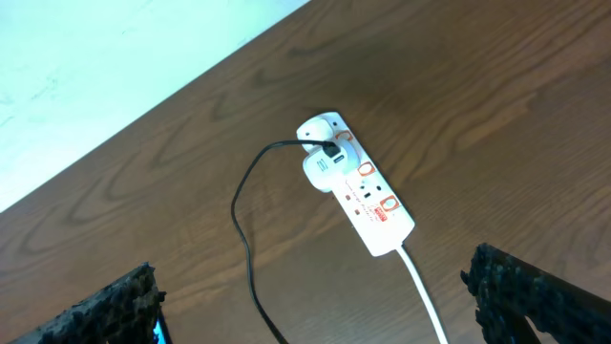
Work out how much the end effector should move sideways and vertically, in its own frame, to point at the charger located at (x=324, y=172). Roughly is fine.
3 cm to the right, 9 cm down
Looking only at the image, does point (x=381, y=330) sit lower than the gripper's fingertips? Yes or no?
Yes
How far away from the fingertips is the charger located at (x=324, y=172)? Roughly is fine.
29 cm
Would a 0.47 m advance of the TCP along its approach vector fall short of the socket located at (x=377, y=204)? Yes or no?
No
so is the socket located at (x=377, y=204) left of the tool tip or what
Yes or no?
No
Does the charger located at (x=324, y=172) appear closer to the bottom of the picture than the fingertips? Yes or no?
No
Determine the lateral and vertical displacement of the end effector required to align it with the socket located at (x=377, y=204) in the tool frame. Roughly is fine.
9 cm to the right, 13 cm down
